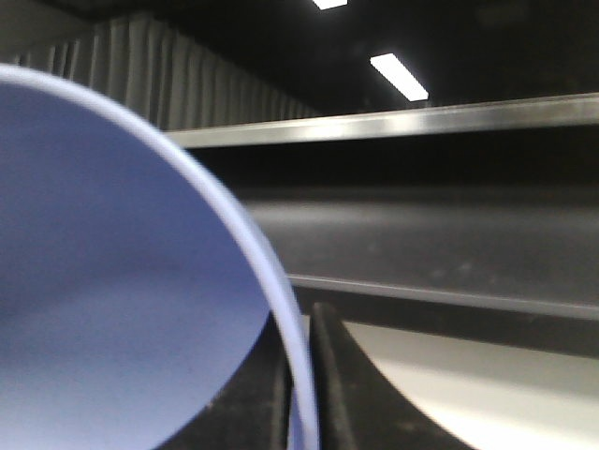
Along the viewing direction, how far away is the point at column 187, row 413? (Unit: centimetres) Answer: 15
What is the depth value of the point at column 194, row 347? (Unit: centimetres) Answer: 15
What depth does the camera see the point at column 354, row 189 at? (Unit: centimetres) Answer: 37
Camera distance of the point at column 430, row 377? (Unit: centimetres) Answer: 33
